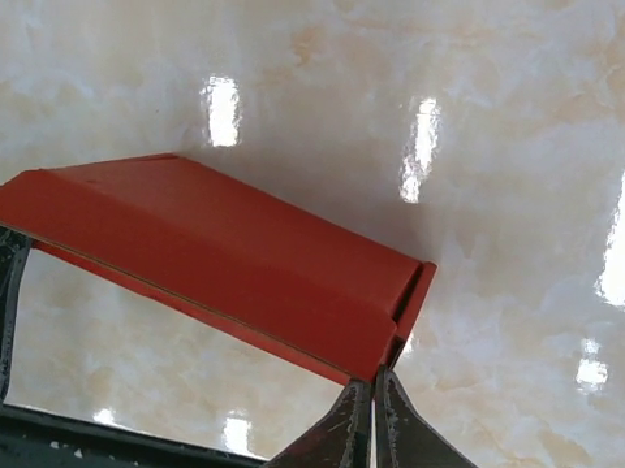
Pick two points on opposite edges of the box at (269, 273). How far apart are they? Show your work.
Real size ≈ 12.7 cm
Edges: (32, 170), (407, 333)
Apparent size = √((407 - 32)² + (333 - 170)²) = 409 px
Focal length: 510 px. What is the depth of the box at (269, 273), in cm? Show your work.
Distance = focal length · real size / apparent size = 510 · 12.7 / 409 = 15.8 cm
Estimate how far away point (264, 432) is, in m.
0.276
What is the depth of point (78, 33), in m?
0.218
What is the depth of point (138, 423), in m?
0.292
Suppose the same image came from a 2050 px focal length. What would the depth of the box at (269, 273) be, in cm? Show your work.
Distance = focal length · real size / apparent size = 2050 · 12.7 / 409 = 63.7 cm
